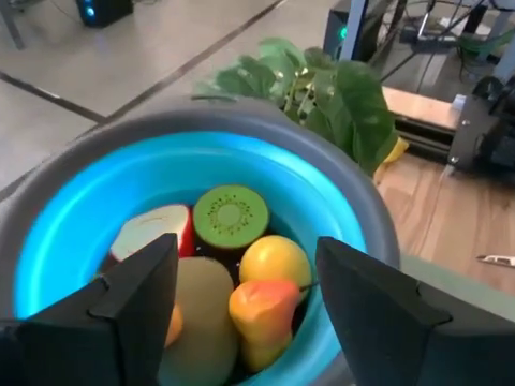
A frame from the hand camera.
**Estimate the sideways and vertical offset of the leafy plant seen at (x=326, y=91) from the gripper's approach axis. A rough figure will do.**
right 8 centimetres, up 4 centimetres

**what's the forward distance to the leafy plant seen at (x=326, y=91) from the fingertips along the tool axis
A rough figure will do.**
20 centimetres

